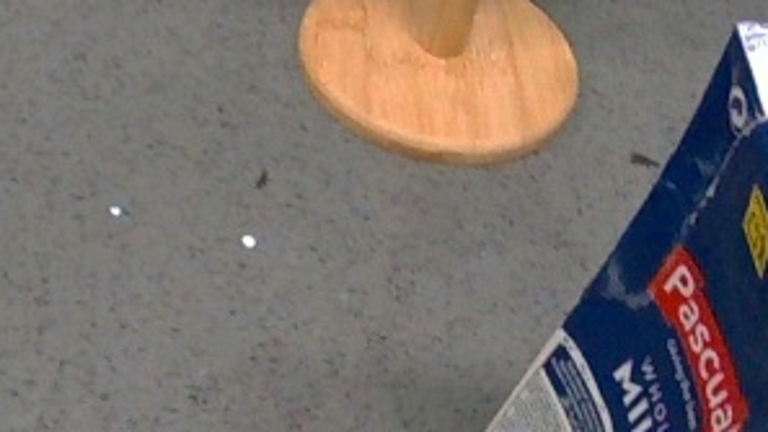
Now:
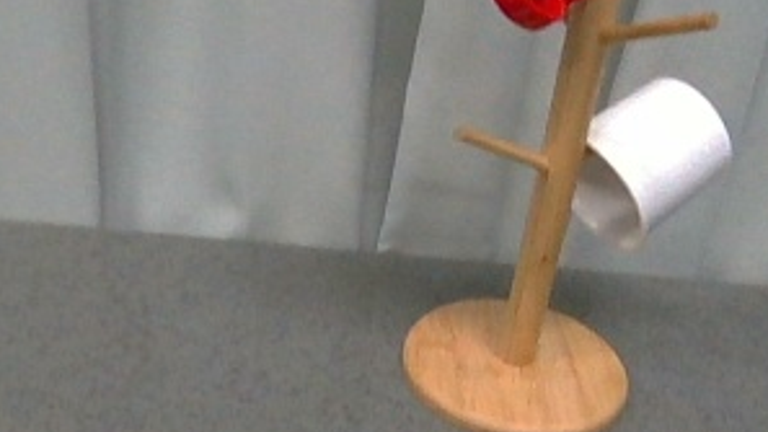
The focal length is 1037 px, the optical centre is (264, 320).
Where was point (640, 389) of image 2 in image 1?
[592, 89]
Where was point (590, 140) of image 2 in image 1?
out of view
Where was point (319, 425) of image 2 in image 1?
[185, 134]
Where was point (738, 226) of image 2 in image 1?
out of view
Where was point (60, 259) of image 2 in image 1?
out of view
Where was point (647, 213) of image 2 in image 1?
out of view
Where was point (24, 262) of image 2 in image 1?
out of view
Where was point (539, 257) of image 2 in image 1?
out of view
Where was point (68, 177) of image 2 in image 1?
out of view
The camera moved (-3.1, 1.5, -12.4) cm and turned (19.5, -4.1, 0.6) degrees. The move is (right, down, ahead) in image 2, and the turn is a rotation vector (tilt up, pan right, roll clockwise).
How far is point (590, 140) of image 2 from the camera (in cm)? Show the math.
In image 1: out of view, so can't triangulate
Depth by eye: about 52.9 cm
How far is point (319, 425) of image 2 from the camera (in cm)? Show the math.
In image 1: (185, 134)
Lens distortion: small
Without the rotation = (185, 134) rotated by (-19.5, 4.1, -0.6) degrees = (260, 491)
Disparity in y = 491 - 425 = 66 px
Pixels from centre = 491 - 320 = 171 px
Depth = (focal length * move down - pixels from centre * move ahead) / disparity = (1037 * 1.5 - 171 * (-12.4)) / 66 = (1555.5 - (-2120.4)) / 66 = 3675.9 / 66 = 55.7 cm
